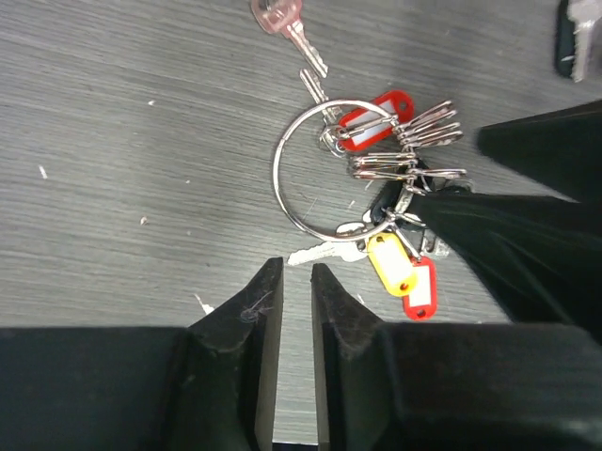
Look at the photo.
Operator: I need to know whether the red tag seen at 396,102 is less than 4.9 centimetres from the hand's fingertips. Reply YES or NO.
Robot: NO
Operator: Quick one: is the silver key seen at 584,21 leftward of the tool tip? Reply YES or NO.
Robot: NO
Operator: How far do the fingertips need to slide left or right to match up with the yellow tag seen at 388,256 in cm? Roughly is fine. Spell it out.
Robot: right six centimetres
Operator: what's the forward distance to the yellow tag seen at 388,256 from the fingertips along the tool axis
Measure in cm. Roughly is fine. Spell it out.
Robot: five centimetres
Operator: If the hand keeps moving straight where it points, how far until the fingertips are level with the silver key seen at 584,21 in cm? Roughly is fine. Spell it out.
Robot: fifteen centimetres
